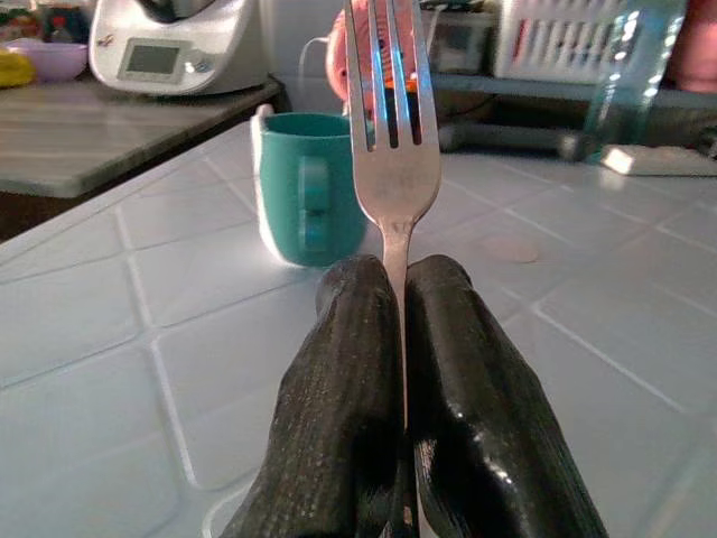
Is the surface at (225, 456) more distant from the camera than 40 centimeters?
No.
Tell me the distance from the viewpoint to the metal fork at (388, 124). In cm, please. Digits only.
12.3
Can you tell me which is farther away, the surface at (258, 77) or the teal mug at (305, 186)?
surface at (258, 77)
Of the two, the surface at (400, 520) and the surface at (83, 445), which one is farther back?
surface at (83, 445)
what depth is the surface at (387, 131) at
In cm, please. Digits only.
12.2
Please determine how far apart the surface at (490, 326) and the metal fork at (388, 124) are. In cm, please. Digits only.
7.2
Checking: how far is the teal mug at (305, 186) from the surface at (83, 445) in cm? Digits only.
16.0
